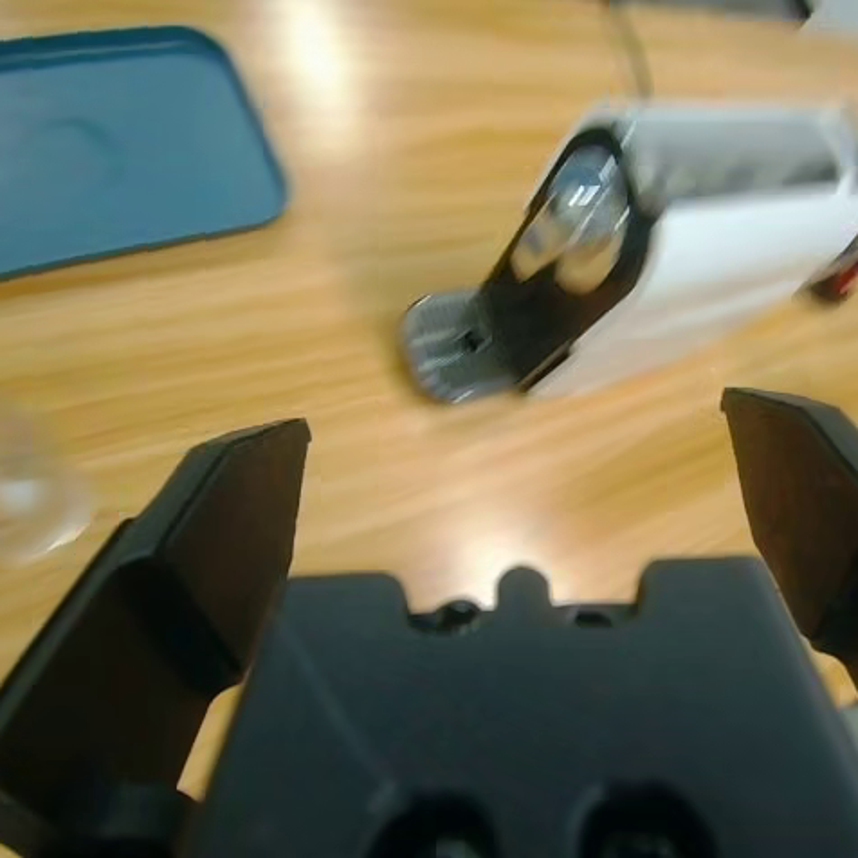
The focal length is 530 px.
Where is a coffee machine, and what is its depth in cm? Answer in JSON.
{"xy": [711, 237], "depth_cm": 27.4}
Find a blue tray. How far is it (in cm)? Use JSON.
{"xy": [89, 145], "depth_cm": 35.7}
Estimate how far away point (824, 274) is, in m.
0.63
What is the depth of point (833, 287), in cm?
63.2
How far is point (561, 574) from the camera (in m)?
0.44
